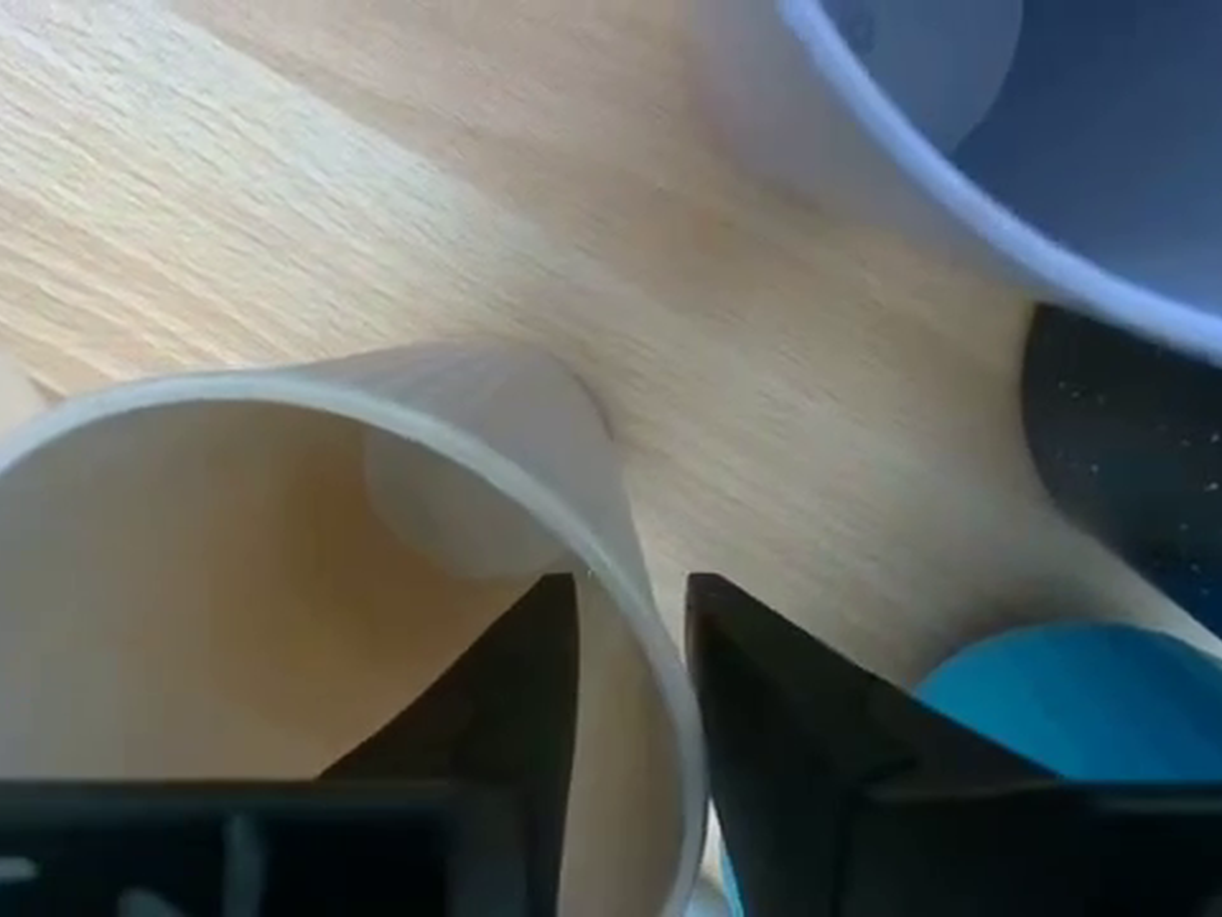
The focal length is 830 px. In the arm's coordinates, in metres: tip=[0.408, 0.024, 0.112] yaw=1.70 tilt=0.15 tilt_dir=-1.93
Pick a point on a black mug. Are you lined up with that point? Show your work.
Black mug: at (1182, 434)
Where the gripper would land: (658, 462)
Error right in the image ≈ 0.073 m
Error up in the image ≈ 0.021 m
Image right, in the arm's axes = (cos(yaw), sin(yaw)) = (cos(1.70), sin(1.70)) = (-0.129, 0.992)
Image up, in the arm's axes = (-sin(yaw), cos(yaw)) = (-0.992, -0.129)
Move = error right · image right + error up · image up = 0.073 · (-0.129, 0.992) + 0.021 · (-0.992, -0.129) = (-0.030, 0.070) m
Target = tip + move = (0.408, 0.024) + (-0.030, 0.070) = (0.378, 0.094) m
Length of the move = √((-0.030)² + 0.070²) = 0.076 m
Lined up (within 0.02 m)? 0.076 ≥ 0.02, so no
